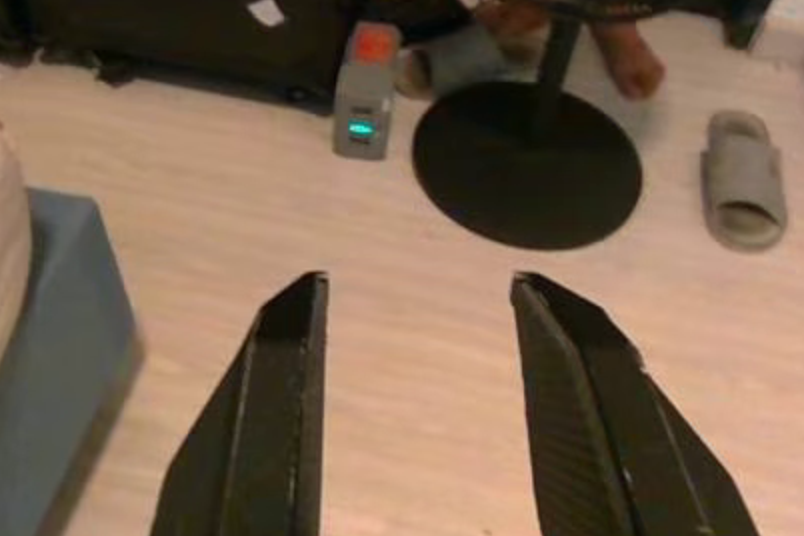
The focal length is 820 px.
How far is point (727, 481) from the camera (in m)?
0.073
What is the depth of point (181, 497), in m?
0.073
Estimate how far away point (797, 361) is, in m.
0.964
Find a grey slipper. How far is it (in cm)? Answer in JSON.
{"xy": [745, 209], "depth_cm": 110.0}
